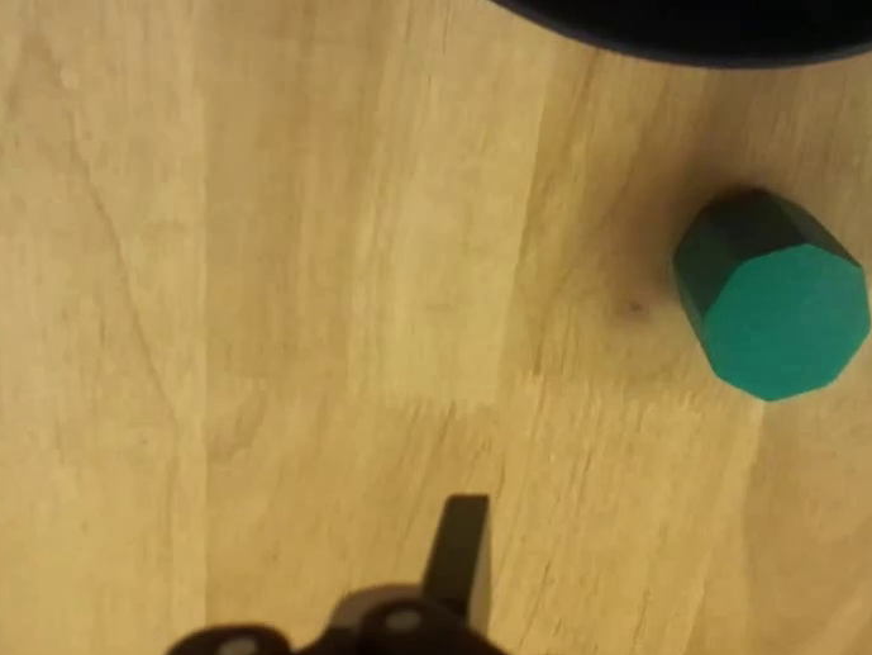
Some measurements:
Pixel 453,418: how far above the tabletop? 0.000 meters
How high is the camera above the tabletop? 0.225 meters
